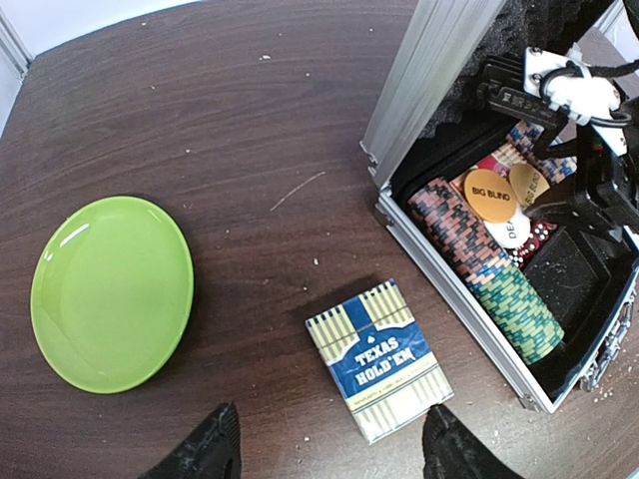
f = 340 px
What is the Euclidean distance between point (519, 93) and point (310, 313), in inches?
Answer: I get 7.6 inches.
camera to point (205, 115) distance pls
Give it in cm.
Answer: Depth: 28.7 centimeters.
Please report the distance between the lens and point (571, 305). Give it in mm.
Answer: It's 241 millimeters away.
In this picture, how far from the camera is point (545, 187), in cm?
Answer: The camera is 25.2 centimeters from point (545, 187).
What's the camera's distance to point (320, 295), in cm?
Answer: It's about 23.7 centimeters away.
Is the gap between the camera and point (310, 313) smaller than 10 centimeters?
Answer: No
